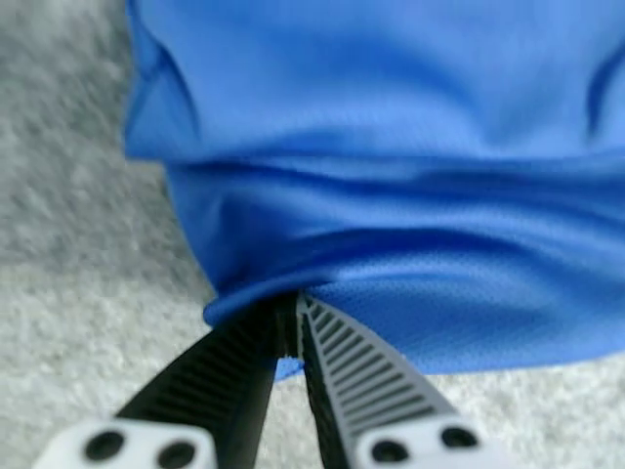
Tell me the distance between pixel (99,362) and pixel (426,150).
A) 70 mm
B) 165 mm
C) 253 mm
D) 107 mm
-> D
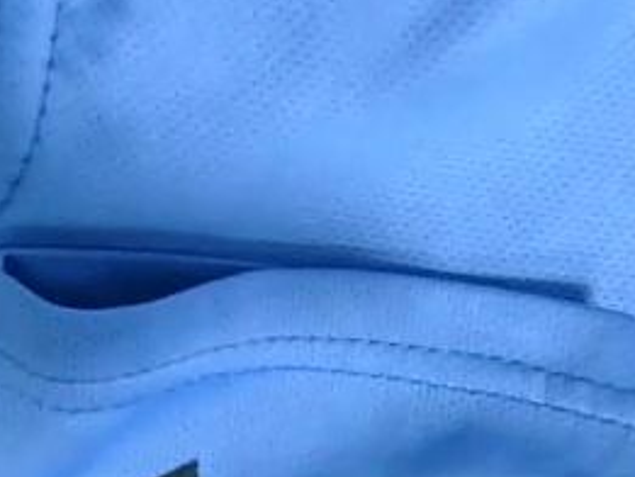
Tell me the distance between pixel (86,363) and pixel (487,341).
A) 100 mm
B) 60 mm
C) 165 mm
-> B
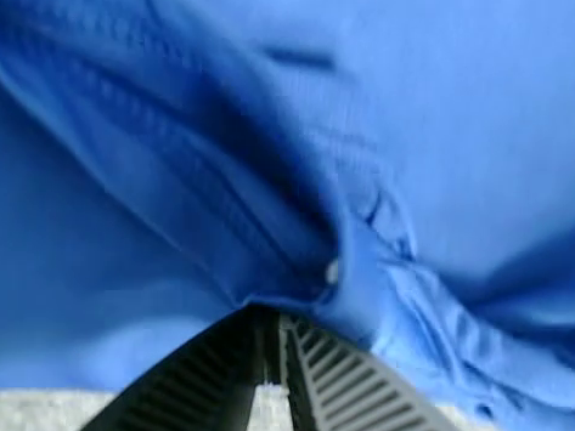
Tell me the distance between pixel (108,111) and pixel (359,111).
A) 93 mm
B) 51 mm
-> B
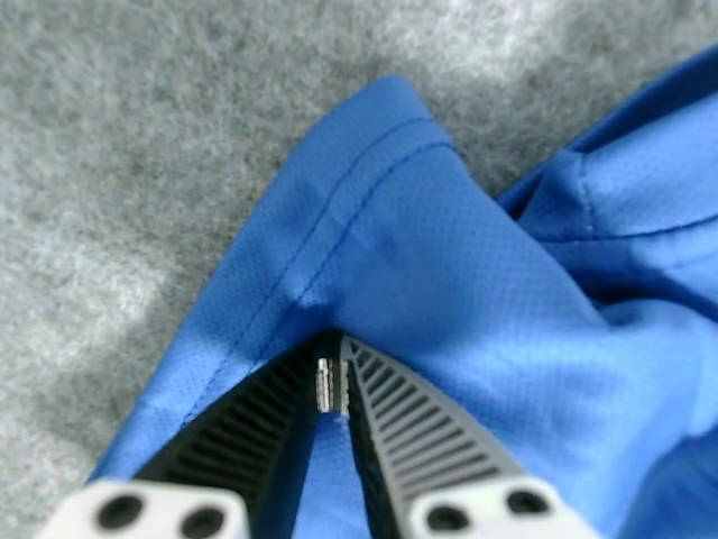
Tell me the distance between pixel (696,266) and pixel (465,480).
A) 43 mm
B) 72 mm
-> B
